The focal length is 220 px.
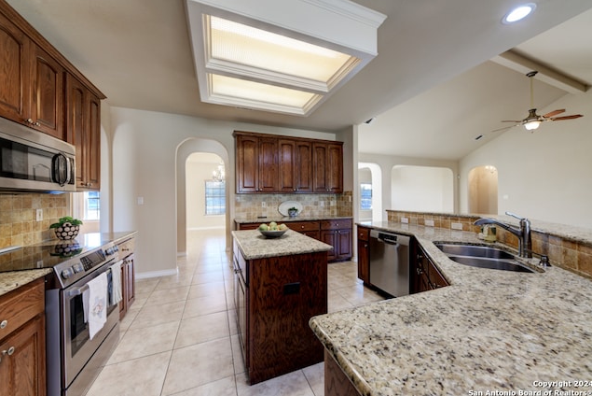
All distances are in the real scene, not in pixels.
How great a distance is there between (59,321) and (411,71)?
360 cm

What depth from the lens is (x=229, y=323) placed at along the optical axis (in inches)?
87.3

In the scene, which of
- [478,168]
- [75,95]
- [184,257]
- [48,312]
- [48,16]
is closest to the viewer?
[48,312]

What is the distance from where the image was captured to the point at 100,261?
163cm

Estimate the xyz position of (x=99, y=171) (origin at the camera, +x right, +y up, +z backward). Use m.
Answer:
(-2.22, 0.30, -2.46)

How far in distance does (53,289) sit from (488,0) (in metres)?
3.38

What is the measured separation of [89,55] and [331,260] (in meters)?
4.18

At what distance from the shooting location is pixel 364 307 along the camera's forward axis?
2.54 feet

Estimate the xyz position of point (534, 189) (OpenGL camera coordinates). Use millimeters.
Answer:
(6374, 231, -5786)

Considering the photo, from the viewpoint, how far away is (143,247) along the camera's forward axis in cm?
339

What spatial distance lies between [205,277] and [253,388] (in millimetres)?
2308

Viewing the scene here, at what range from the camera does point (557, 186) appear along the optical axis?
5.31m

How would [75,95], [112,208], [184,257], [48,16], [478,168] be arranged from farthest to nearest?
1. [478,168]
2. [184,257]
3. [112,208]
4. [75,95]
5. [48,16]

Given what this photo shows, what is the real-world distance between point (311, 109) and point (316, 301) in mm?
2406

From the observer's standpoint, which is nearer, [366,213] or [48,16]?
[48,16]

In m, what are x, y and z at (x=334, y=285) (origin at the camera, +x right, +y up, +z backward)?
(0.55, -1.24, -3.09)

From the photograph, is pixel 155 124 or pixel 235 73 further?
pixel 155 124

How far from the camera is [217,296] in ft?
9.24

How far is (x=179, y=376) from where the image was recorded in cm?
157

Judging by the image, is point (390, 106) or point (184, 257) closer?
point (390, 106)

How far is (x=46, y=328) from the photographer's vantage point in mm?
1206

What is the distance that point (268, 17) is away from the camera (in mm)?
1508

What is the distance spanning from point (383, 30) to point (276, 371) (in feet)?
9.22
